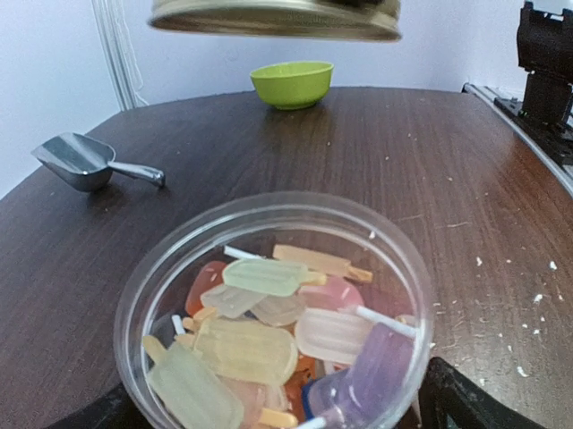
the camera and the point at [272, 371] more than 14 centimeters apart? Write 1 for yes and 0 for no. 0
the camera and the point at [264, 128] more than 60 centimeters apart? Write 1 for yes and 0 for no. 0
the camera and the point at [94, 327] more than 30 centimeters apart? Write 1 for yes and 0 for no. 0
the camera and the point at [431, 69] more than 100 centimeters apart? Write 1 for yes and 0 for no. 0
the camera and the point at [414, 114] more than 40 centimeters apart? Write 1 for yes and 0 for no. 0
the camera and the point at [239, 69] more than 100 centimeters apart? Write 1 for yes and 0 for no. 0
